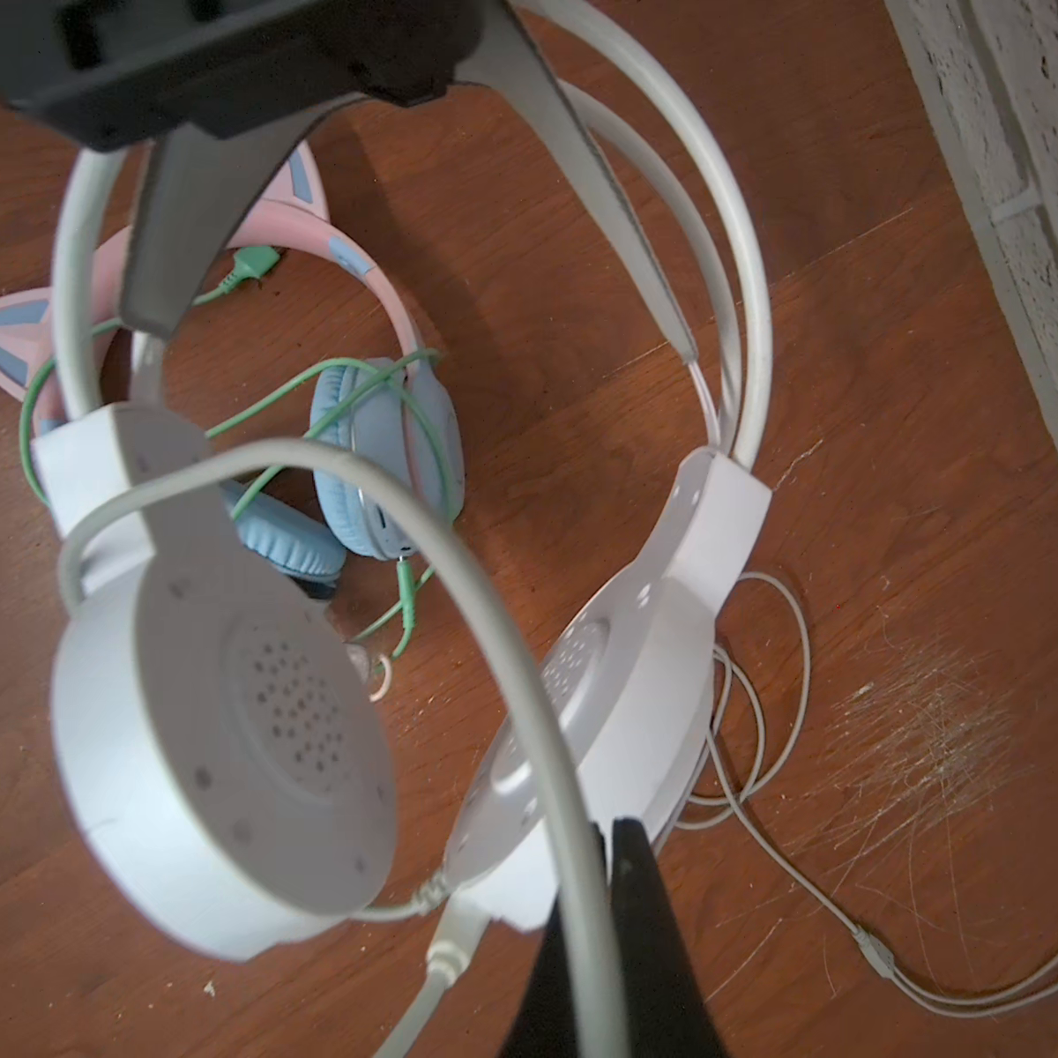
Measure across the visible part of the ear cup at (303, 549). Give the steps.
Actual size ≈ 4.6 cm
Endpoints: (241, 515), (340, 569)
Apparent size = √((340 - 241)² + (569 - 515)²) = 113 px
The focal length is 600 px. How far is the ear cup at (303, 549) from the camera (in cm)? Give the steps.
Distance = focal length × actual size / apparent size = 600 × 4.6 / 113 = 24.4 cm
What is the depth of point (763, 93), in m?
0.359
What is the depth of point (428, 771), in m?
0.332
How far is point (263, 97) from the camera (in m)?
0.094
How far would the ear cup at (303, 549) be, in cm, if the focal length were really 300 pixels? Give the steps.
Distance = focal length × actual size / apparent size = 300 × 4.6 / 113 = 12.2 cm
